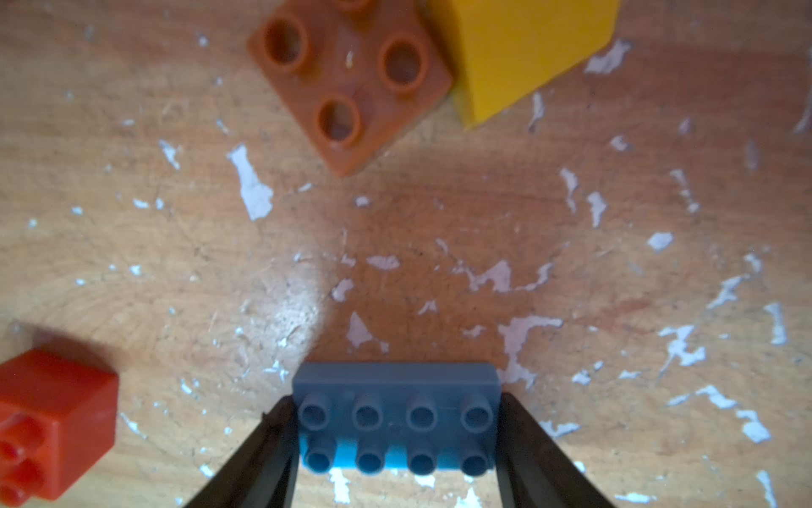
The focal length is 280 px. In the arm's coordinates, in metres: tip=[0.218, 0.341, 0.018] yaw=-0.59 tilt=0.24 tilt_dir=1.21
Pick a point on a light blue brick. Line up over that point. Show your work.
Light blue brick: at (395, 381)
Where the gripper would land: (398, 409)
Gap right in the picture ≈ -0.001 m
Gap up in the picture ≈ 0.015 m
Picture right, in the arm's axes = (cos(yaw), sin(yaw)) = (cos(-0.59), sin(-0.59)) = (0.831, -0.556)
Picture up, in the arm's axes = (-sin(yaw), cos(yaw)) = (0.556, 0.831)
Move = gap right × picture right + gap up × picture up = -0.001 × (0.831, -0.556) + 0.015 × (0.556, 0.831) = (0.008, 0.013) m
New position = tip + move = (0.218, 0.341) + (0.008, 0.013) = (0.226, 0.354) m
Length of the move = √(0.008² + 0.013²) = 0.015 m
Lined up before moving (within 0.02 m)? 0.015 < 0.02, so yes
